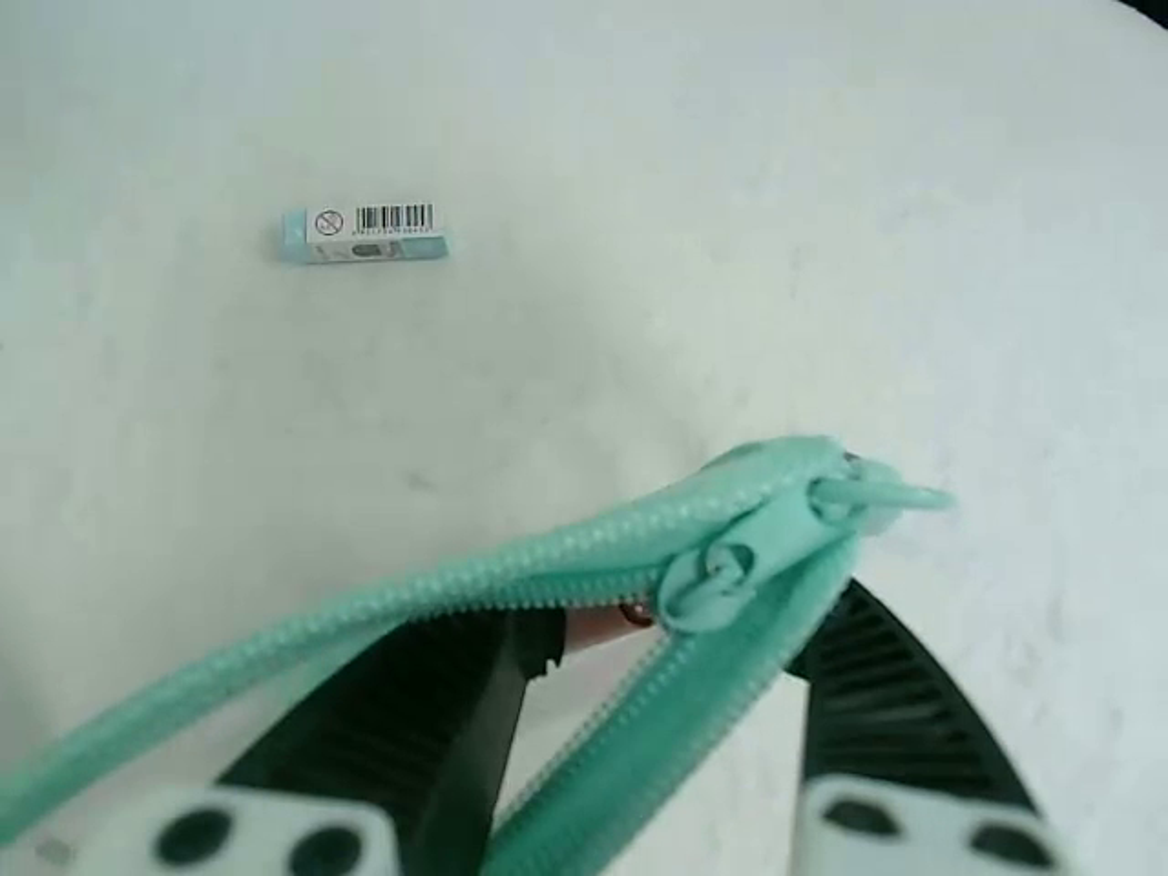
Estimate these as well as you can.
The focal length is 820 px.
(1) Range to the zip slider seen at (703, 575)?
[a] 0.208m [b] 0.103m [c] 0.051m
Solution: [b] 0.103m
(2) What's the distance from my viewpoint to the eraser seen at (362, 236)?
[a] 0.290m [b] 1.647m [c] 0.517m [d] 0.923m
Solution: [a] 0.290m
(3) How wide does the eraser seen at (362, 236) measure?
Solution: 0.020m
